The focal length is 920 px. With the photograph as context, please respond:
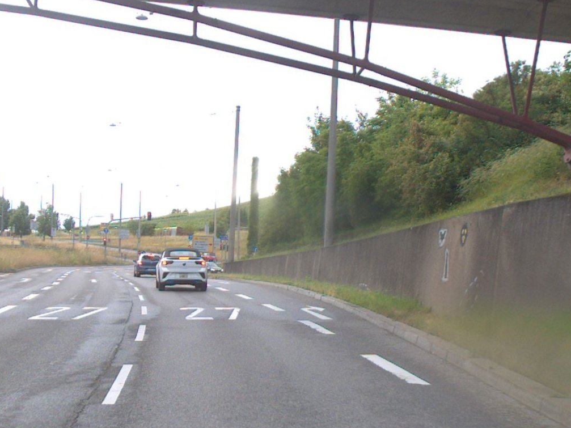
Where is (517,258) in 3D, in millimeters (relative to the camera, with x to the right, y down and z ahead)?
(3734, 680, 14852)

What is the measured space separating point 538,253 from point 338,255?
19965 millimetres

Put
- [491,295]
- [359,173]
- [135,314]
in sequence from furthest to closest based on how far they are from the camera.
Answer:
[359,173] → [135,314] → [491,295]

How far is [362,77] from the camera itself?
19.7 metres

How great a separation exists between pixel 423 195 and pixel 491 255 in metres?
11.7

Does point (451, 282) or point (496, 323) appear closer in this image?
point (496, 323)

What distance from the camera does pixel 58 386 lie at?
9.78m

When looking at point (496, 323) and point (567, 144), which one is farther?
point (567, 144)

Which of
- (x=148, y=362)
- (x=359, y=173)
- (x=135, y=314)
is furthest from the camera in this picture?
(x=359, y=173)

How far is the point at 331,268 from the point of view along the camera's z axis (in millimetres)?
34731

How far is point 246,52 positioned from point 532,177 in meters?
8.07

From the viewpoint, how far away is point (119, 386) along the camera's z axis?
9804mm

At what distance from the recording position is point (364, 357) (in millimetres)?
12579

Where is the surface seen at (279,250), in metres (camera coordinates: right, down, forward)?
(-0.36, 1.97, 51.07)

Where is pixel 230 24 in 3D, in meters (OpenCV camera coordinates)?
(-1.08, -3.56, 18.04)

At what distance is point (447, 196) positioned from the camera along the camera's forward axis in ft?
95.6

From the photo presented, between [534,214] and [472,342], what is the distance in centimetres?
269

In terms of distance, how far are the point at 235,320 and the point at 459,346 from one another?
7021 mm

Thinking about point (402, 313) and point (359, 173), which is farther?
point (359, 173)

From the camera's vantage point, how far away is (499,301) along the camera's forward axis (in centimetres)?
1564

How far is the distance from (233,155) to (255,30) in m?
49.9

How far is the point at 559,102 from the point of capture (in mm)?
29482

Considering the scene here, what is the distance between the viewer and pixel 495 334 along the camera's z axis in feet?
43.3
